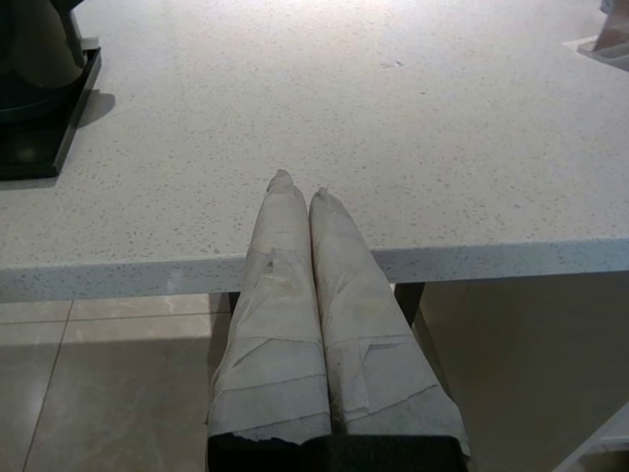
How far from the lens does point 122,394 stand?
108.9 centimetres

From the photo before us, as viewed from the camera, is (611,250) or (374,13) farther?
(374,13)

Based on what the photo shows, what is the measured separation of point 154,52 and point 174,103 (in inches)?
4.72

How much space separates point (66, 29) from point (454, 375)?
103.0cm

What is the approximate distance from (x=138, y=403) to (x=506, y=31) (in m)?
1.049

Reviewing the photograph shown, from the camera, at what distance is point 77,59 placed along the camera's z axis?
1.473 feet

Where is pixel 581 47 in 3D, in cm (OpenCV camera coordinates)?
(32.2, -22.9, 59.6)

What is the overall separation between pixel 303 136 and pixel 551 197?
0.213 meters

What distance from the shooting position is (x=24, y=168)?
0.357m

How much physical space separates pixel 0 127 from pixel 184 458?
0.843 meters

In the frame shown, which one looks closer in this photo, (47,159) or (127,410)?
(47,159)

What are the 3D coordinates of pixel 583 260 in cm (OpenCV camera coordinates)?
(20.6, 1.9, 37.9)

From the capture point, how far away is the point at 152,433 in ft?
3.391

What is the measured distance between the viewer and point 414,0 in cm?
68.2

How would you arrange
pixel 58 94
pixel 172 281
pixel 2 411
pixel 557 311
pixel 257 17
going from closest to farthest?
pixel 172 281, pixel 58 94, pixel 257 17, pixel 557 311, pixel 2 411

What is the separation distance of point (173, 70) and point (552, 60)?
0.437 metres

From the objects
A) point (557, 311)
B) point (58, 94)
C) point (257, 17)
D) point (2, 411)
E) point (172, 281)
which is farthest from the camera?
point (2, 411)

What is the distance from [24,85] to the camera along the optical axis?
0.406 m

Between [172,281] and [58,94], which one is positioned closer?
[172,281]

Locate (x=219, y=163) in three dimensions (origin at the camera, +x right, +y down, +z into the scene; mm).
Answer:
(-82, -63, 396)

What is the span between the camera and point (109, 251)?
31.9 cm

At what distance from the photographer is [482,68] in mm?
545

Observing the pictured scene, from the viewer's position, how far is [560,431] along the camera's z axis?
0.767 m
